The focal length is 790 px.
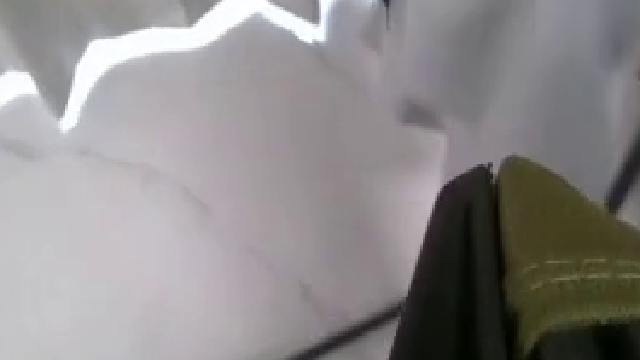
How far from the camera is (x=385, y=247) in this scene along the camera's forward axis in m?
1.13

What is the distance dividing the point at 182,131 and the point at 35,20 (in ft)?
0.83

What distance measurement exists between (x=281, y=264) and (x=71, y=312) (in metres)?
0.29

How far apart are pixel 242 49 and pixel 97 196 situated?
0.34m

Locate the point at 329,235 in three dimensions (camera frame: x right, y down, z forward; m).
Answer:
(0.017, 0.081, 1.143)

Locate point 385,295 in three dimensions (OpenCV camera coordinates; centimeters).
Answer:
(9.3, 16.2, 108.8)

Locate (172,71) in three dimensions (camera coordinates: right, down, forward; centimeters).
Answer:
(-23.2, -17.4, 131.9)

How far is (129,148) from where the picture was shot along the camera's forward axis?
1.25m

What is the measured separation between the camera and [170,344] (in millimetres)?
1076

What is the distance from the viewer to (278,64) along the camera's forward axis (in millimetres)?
1317

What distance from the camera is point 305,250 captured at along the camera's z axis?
1.14 meters

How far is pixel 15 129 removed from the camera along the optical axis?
1.28 metres

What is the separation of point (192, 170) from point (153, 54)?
0.24 meters

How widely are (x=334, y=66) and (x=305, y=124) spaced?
12.5cm

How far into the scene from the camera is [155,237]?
1.16m

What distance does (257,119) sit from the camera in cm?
126.1

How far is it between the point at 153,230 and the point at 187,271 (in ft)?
0.28

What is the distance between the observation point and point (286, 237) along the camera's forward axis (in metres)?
1.15
